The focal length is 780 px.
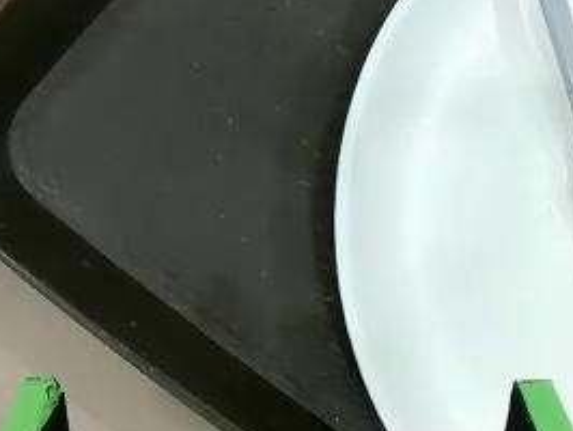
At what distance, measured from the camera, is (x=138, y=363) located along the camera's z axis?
0.682 ft

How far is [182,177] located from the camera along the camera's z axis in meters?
0.245

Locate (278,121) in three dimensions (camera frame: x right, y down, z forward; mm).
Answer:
(-3, -30, 253)

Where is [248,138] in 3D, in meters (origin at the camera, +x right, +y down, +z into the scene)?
(-0.012, -0.025, 0.250)

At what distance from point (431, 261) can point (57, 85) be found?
0.132m

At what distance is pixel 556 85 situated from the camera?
261 millimetres

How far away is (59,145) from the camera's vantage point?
239 millimetres

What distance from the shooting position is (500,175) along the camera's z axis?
10.06 inches

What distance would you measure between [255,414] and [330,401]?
0.033m

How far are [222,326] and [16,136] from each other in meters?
0.089

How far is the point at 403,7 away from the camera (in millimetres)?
241

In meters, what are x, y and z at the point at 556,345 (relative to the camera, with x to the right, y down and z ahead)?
(0.092, 0.045, 0.254)

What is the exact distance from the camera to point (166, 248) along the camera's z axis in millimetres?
243

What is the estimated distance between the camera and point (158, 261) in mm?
242

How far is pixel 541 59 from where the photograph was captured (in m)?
0.259

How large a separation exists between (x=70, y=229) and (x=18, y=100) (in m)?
0.044

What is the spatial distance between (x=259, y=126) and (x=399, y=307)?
7.3 centimetres

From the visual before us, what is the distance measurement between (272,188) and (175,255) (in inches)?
1.49
